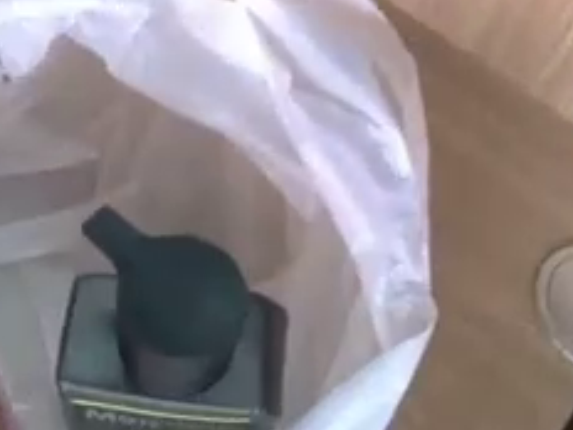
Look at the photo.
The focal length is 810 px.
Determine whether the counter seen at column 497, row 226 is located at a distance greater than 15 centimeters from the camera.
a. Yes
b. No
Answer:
a
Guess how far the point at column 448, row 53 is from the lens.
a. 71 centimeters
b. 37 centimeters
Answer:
b
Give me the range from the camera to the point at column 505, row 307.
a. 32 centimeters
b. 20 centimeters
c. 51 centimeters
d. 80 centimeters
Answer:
a
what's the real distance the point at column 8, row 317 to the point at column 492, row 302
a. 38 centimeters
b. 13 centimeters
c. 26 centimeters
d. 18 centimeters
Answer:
d
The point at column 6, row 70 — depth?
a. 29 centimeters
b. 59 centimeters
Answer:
a
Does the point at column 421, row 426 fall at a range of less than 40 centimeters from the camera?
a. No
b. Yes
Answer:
b
